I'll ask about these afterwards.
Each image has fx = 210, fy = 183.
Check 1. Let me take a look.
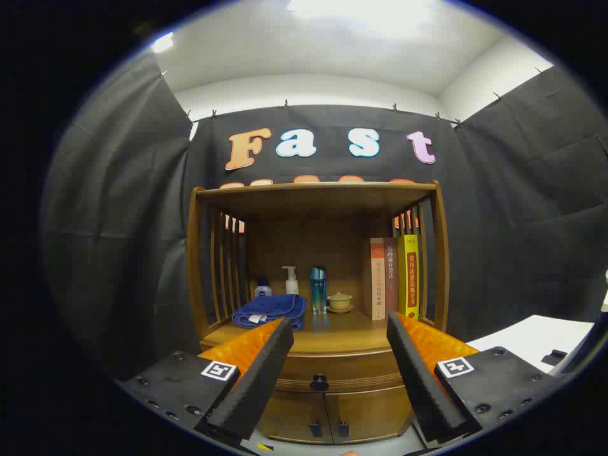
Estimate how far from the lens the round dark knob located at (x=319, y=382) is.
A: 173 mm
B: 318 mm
B
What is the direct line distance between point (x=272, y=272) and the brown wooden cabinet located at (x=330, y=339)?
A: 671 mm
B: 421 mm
B
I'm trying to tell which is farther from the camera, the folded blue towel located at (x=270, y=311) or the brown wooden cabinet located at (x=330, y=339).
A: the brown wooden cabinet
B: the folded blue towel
B
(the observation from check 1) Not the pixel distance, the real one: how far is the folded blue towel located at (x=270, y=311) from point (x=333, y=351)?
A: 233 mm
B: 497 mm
A
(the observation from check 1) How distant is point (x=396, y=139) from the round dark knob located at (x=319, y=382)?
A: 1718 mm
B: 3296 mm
A
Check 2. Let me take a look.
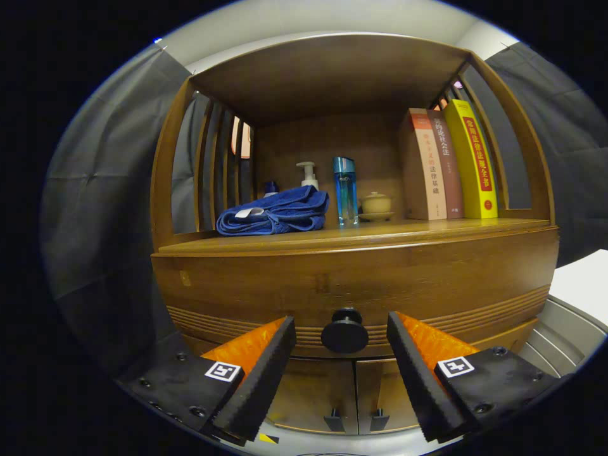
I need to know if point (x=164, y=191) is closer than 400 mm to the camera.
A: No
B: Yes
B
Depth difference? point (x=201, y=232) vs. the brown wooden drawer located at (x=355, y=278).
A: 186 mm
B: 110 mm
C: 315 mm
A
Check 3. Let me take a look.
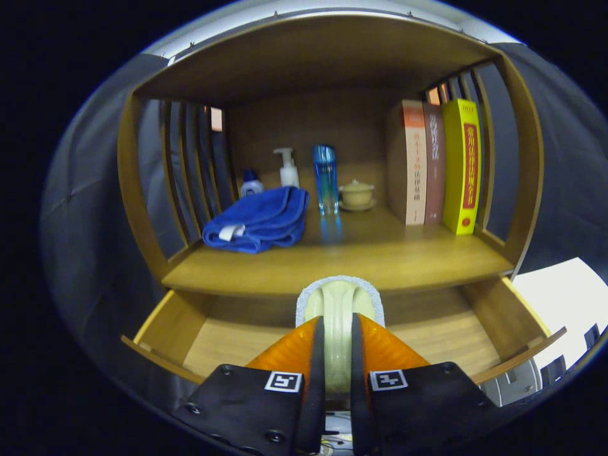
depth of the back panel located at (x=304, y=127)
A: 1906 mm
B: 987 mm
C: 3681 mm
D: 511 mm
D
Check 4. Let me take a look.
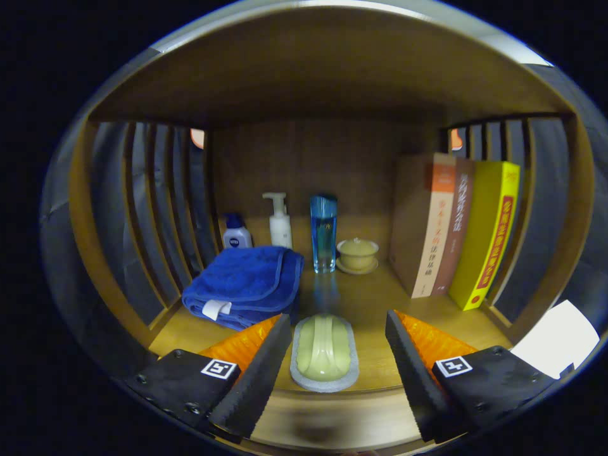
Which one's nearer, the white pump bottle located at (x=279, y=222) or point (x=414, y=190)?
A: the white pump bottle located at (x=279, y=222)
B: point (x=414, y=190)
B
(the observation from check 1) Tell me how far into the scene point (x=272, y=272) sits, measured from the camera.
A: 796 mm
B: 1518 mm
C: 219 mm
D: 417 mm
A
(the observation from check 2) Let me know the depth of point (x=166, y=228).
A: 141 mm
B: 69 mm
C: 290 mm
C
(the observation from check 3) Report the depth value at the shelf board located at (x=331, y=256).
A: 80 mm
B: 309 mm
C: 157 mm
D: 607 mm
B
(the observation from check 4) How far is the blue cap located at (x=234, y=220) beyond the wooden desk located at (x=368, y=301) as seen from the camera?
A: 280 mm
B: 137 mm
B
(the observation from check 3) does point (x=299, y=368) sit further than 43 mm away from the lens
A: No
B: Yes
B
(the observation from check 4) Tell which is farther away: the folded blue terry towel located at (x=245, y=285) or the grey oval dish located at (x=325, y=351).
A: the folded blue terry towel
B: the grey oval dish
A
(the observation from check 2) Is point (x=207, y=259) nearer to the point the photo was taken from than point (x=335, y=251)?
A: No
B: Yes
A
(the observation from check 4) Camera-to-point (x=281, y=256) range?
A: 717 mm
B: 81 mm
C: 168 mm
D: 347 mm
D
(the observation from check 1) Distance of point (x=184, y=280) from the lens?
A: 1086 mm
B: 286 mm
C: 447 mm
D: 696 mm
A
